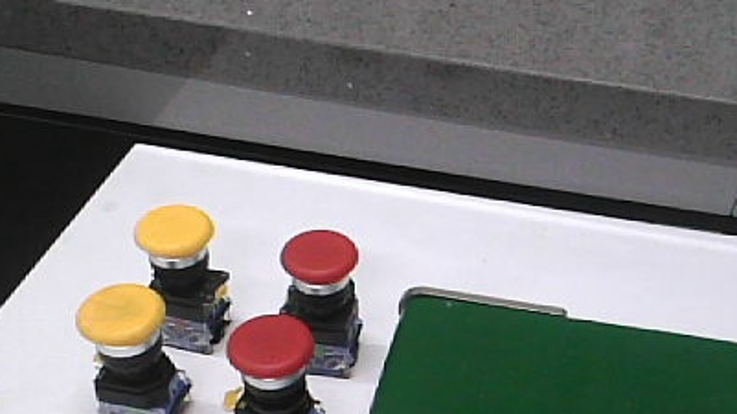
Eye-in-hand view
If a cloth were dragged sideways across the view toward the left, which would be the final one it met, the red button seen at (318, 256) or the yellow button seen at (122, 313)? the yellow button
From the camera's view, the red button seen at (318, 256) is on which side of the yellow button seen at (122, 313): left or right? right
